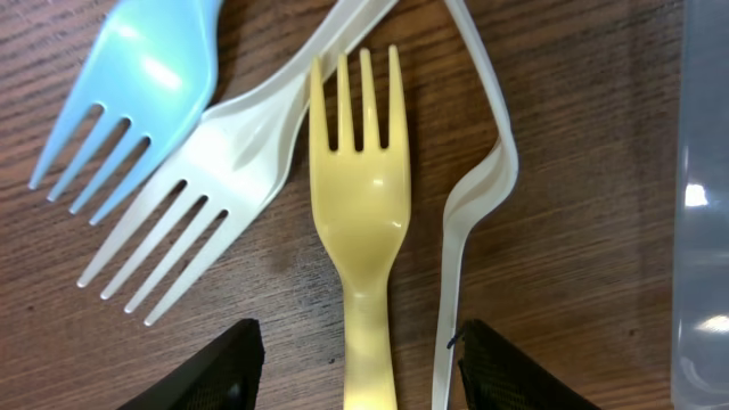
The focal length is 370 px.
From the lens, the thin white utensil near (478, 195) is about 102 millimeters away.
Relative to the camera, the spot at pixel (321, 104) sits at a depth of 89 millimeters.
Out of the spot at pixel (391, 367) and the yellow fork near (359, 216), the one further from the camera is the spot at pixel (391, 367).
